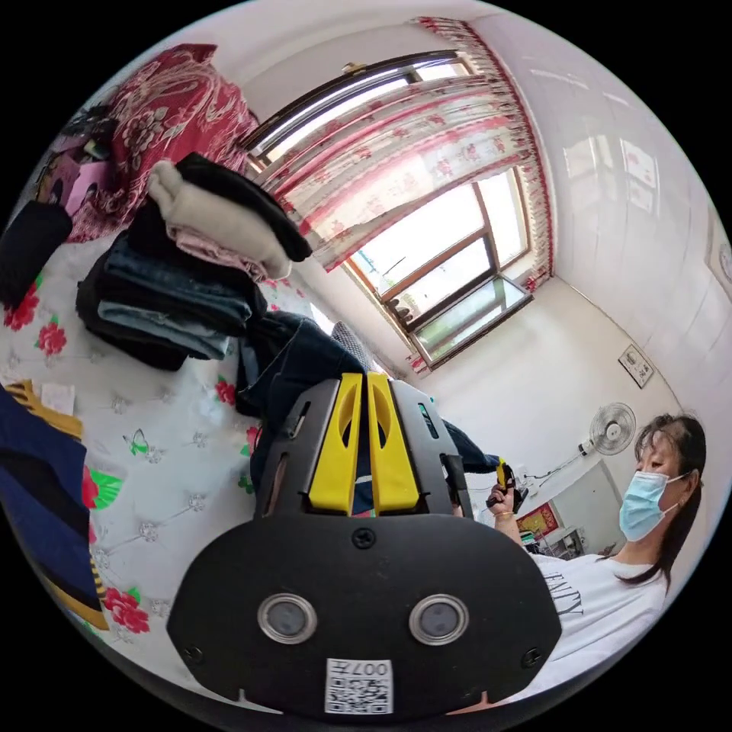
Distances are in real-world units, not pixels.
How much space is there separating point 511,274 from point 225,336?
340.8 centimetres

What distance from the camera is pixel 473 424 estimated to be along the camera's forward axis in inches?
87.23

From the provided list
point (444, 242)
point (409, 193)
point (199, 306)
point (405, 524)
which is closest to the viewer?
point (405, 524)

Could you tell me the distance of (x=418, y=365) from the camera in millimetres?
2638

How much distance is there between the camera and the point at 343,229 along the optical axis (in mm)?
1350

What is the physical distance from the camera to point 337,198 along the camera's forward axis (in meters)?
1.18

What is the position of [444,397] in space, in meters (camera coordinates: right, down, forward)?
(0.911, 0.335, 2.582)

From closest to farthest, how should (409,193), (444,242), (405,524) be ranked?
(405,524) < (409,193) < (444,242)

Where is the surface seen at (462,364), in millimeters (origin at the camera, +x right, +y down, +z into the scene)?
(1189, -77, 2656)

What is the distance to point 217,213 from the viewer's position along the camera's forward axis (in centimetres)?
25.9

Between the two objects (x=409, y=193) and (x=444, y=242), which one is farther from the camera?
(x=444, y=242)

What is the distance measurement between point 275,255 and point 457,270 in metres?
2.51

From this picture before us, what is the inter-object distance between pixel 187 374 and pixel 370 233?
149.8cm

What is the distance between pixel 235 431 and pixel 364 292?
166.3 cm

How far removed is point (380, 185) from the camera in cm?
119.1

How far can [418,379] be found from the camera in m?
2.78

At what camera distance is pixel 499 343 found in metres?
2.50

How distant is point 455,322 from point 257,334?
2611 millimetres

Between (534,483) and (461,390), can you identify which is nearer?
(534,483)

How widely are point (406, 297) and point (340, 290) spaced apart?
3.017 feet

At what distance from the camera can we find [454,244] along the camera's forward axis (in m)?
2.06

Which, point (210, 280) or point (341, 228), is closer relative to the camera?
point (210, 280)

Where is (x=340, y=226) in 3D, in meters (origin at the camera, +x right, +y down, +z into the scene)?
(-0.220, -1.035, 1.329)
